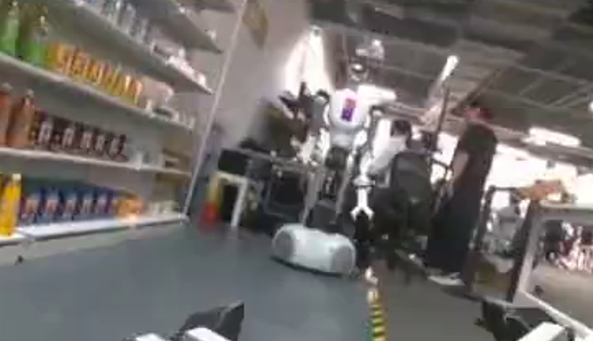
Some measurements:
Query: For this photo, is point (379, 161) or point (18, 123) closer to the camera?
Result: point (18, 123)
Query: What's the camera depth reading for point (104, 82)?
Result: 2.70 m
Query: How far does point (343, 220) lie from the point of view of this shot?
Result: 4.47 m
Query: Estimate the distance from the camera to point (323, 304).
Result: 3.06 m
Query: Depth check: which is nearer the camera, point (217, 299) or point (141, 150)?
Result: point (217, 299)
Query: Distance from point (217, 299) to point (104, 82)?
Result: 1.17 m
